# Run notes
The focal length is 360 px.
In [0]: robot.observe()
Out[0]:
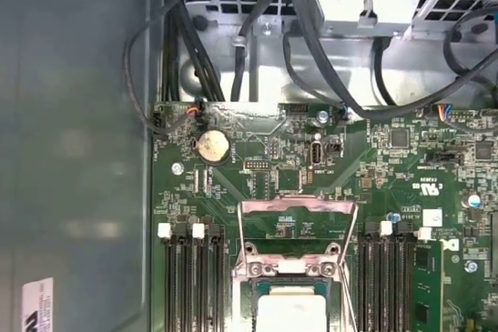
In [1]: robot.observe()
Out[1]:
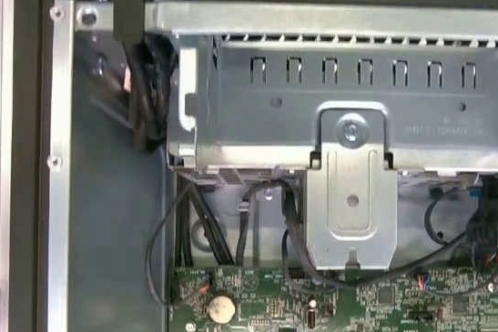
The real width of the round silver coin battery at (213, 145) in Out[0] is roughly 2.1 cm.
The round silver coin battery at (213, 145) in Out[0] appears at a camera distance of 23.0 cm.
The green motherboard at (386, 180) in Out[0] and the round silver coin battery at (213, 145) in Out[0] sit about 11.5 cm from each other.
